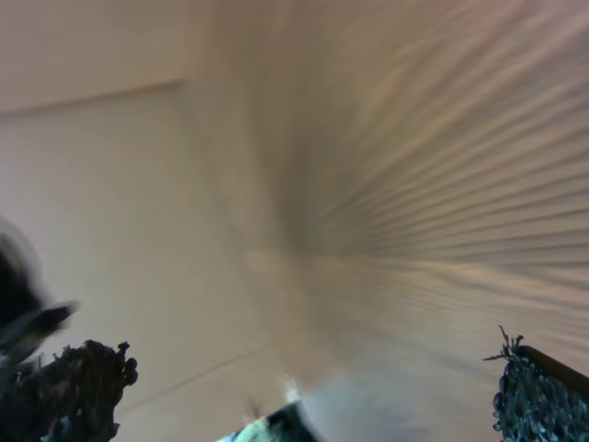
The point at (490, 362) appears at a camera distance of 22.7 cm.
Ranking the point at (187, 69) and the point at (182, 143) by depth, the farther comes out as the point at (182, 143).
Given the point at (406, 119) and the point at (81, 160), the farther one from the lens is the point at (81, 160).
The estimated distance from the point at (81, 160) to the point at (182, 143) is 19.8 cm.
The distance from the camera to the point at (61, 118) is 79.7 cm.
